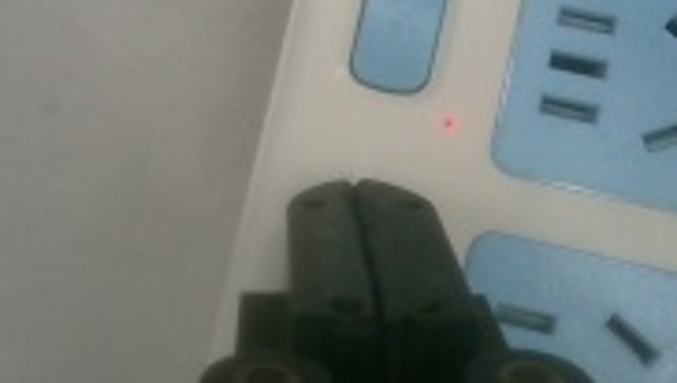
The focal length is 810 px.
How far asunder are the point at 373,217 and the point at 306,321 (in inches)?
0.70

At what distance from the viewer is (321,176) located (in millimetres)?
112

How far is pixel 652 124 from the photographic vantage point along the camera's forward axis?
0.370 feet

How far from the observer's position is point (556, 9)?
11.4 centimetres

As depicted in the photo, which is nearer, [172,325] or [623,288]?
[623,288]

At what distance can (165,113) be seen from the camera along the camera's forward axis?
14.1cm

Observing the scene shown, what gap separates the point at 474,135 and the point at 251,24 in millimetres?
50

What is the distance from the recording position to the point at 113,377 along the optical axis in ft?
0.449

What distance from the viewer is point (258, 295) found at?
0.087m

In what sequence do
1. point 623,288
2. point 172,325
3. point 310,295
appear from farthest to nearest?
point 172,325, point 623,288, point 310,295

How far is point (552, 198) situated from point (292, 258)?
1.73 inches

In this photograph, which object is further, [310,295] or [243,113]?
[243,113]

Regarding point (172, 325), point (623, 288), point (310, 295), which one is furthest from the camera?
point (172, 325)

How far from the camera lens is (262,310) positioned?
8.5 cm

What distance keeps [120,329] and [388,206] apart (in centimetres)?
6.0

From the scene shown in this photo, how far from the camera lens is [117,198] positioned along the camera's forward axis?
0.457 feet

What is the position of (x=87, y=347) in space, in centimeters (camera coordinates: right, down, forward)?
(-4.4, 2.7, 13.7)

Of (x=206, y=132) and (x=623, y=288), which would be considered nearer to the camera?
(x=623, y=288)

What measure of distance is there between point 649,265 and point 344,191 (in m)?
0.042

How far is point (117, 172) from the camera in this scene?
0.140 metres

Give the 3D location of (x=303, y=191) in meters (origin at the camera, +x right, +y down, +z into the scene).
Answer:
(-0.005, 0.000, 0.110)

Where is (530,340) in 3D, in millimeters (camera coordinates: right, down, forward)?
(25, 20, 110)
